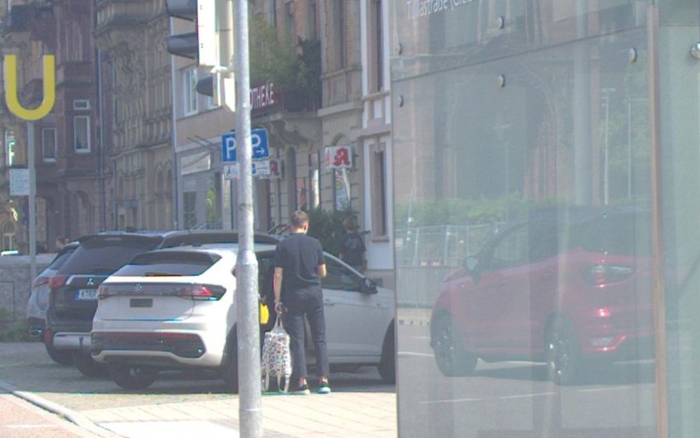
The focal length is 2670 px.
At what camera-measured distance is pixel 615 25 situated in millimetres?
10223

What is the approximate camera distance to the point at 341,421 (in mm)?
22096

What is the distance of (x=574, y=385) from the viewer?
1079cm

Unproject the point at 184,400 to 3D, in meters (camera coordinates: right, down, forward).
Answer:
(-1.57, 1.70, 25.20)

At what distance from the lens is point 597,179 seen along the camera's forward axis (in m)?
10.5

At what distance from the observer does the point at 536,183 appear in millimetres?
11246

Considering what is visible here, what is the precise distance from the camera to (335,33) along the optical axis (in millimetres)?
68286

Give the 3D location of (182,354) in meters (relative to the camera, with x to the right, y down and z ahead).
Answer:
(-1.65, 1.32, 26.14)

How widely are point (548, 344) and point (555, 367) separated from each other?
0.11 m

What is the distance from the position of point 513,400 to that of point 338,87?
5484 cm

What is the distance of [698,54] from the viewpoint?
31.9 ft

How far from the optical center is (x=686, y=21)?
9679mm

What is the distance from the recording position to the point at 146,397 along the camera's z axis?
2559cm

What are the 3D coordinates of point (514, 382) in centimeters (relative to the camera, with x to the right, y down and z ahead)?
(71, 70, 1148)
